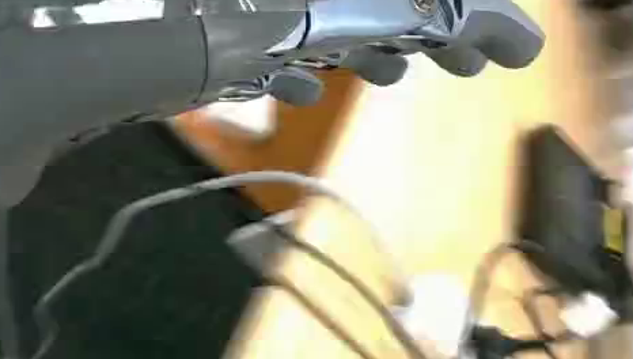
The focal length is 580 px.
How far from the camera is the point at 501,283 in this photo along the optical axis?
491 millimetres

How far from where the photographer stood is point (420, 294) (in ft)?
1.223

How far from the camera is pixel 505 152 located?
0.568 metres

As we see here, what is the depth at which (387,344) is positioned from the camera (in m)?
0.348

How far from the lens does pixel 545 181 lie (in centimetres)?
57.6

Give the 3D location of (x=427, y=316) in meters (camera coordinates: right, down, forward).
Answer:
(0.072, 0.089, 0.370)

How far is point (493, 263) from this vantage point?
1.598 ft

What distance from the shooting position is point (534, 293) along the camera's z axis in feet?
1.750

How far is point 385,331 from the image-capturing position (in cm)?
35.0

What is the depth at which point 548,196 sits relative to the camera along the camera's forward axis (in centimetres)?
56.8

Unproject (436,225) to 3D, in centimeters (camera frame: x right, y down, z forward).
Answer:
(9.0, 3.4, 42.7)
